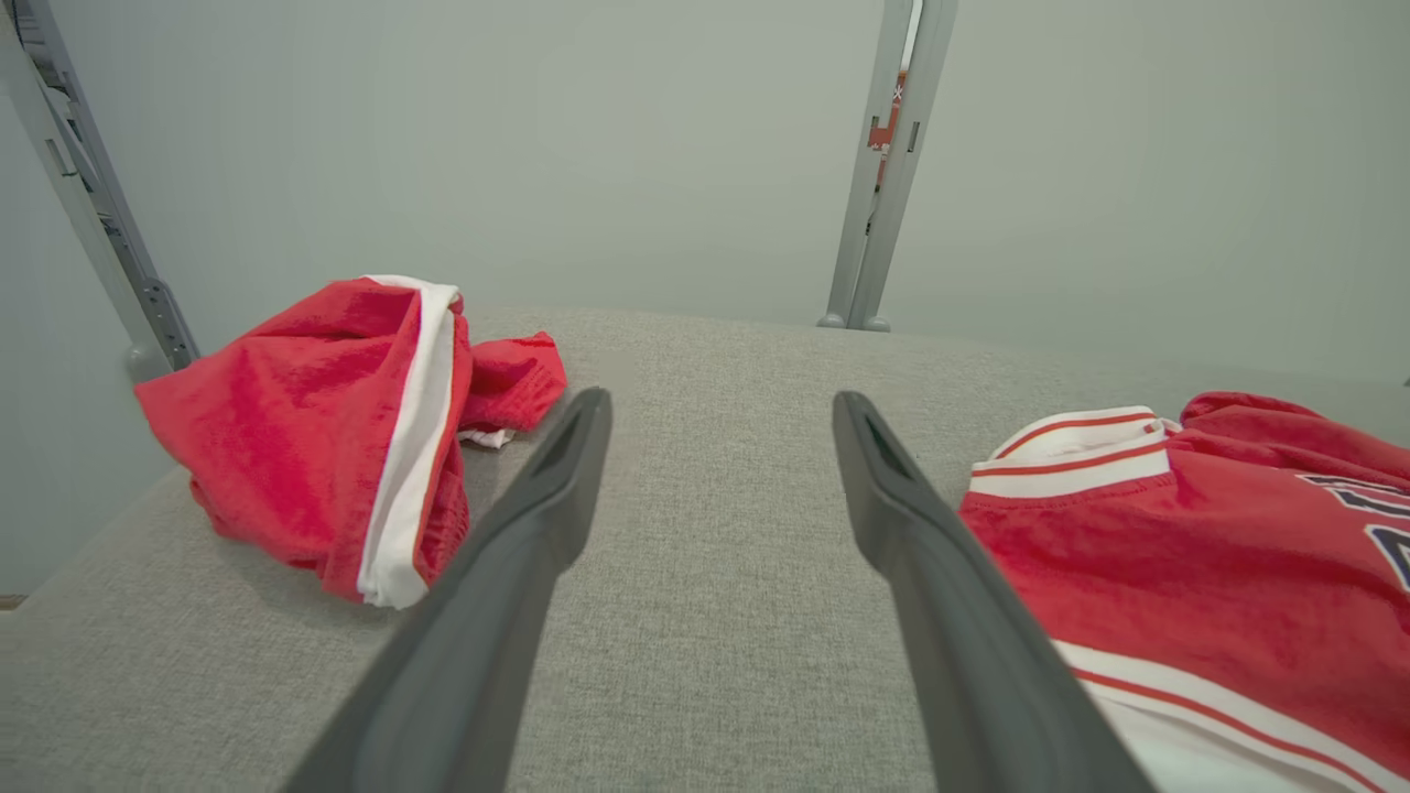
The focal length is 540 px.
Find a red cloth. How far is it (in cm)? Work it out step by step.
Location: (308, 430)
Opposite edges: (246, 542), (424, 281)
Size in pixels = sqrt((424 - 246)^2 + (542 - 281)^2) = 316 px
Real size: about 11.5 cm
Depth = focal length * real size / size in pixels = 540 * 11.5 / 316 = 19.7 cm
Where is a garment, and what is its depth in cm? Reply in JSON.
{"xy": [1190, 551], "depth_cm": 19.3}
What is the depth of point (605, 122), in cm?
64.5
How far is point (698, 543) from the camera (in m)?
0.238
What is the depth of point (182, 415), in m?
0.195
